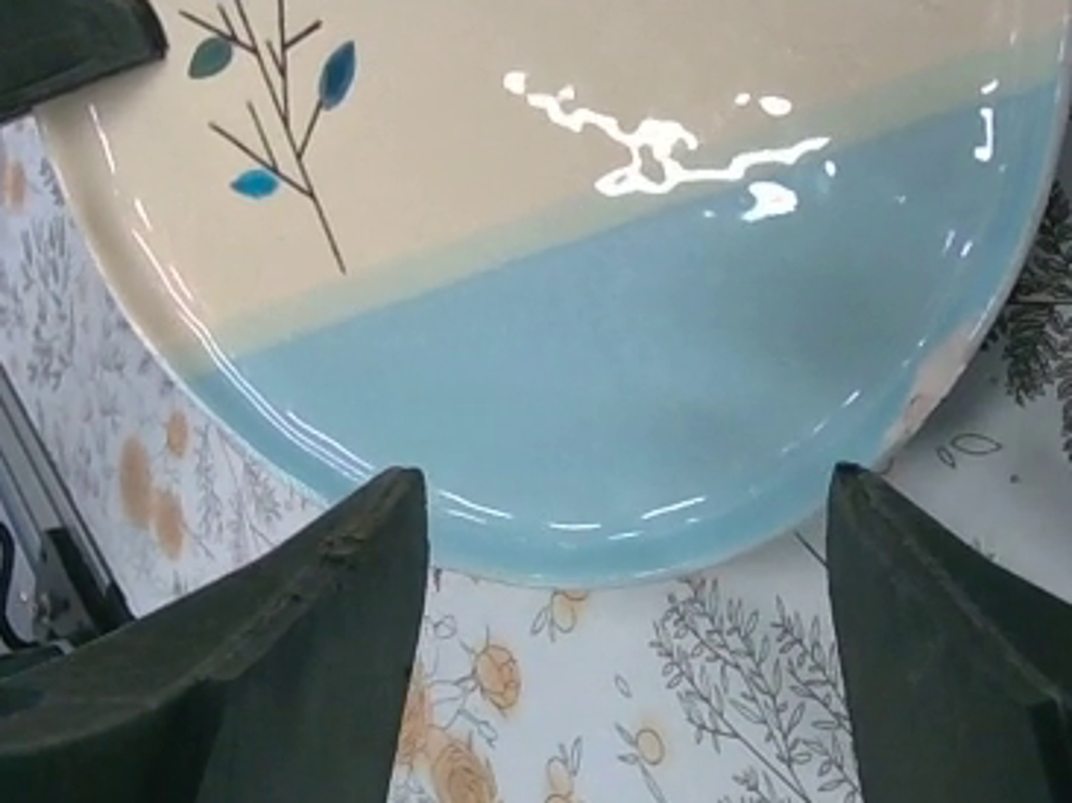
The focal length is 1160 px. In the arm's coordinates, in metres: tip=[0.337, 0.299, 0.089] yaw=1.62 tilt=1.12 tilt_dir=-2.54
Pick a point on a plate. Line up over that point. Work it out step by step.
Plate: at (581, 165)
Spot straight below the gripper: (949, 458)
Offset right in the picture ≈ -0.042 m
Offset up in the picture ≈ 0.051 m
Picture right, in the arm's axes = (cos(yaw), sin(yaw)) = (cos(1.62), sin(1.62)) = (-0.049, 0.999)
Picture up, in the arm's axes = (-sin(yaw), cos(yaw)) = (-0.999, -0.049)
Move = offset right × picture right + offset up × picture up = -0.042 × (-0.049, 0.999) + 0.051 × (-0.999, -0.049) = (-0.049, -0.044) m
Goal = tip + move = (0.337, 0.299) + (-0.049, -0.044) = (0.288, 0.255) m
Length of the move = √((-0.049)² + (-0.044)²) = 0.066 m
Already lined up (within 0.02 m)? 0.066 ≥ 0.02, so no
